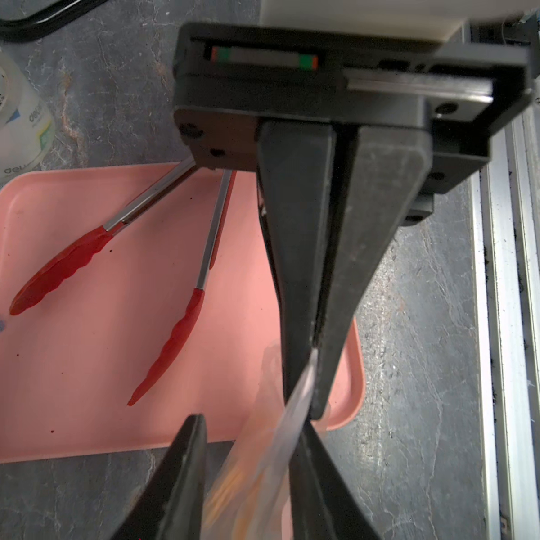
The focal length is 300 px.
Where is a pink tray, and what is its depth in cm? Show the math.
Location: (57, 362)
Endpoints: (105, 168), (123, 450)
Size in the image = sqrt((123 - 105)^2 + (450 - 168)^2) = 283 px
Actual size: about 22.4 cm
Distance from the camera = focal length * actual size / size in the image = 300 * 22.4 / 283 = 23.7 cm
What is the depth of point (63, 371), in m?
0.240
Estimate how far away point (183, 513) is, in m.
0.071
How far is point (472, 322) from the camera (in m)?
0.260
